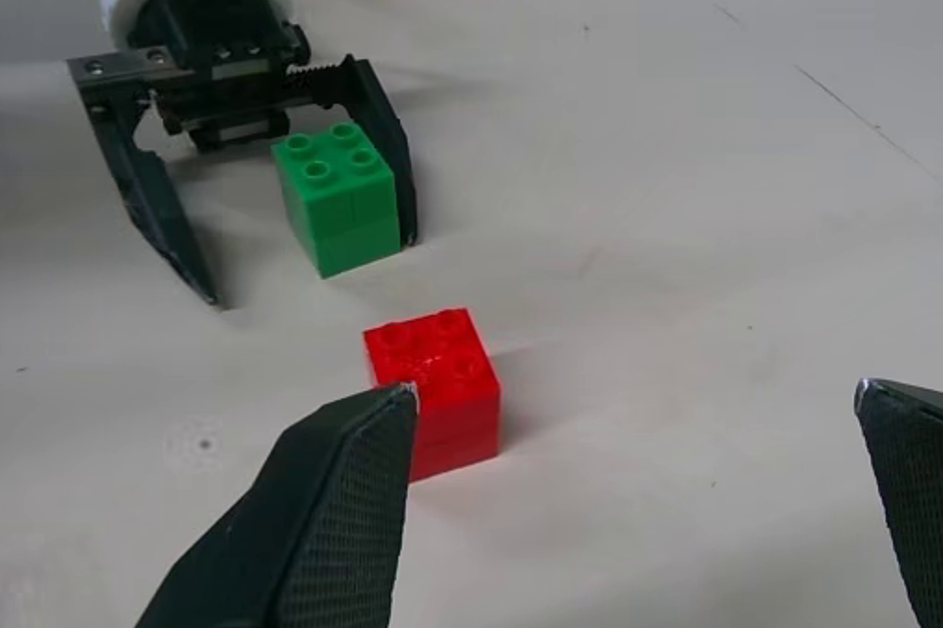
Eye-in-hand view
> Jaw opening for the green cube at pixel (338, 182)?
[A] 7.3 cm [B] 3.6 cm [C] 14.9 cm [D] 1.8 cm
[B] 3.6 cm
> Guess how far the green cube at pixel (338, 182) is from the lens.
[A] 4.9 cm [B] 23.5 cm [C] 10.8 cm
[B] 23.5 cm
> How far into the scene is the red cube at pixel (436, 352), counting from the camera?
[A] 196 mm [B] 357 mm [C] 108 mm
[A] 196 mm
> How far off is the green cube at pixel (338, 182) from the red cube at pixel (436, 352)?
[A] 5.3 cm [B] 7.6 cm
[B] 7.6 cm
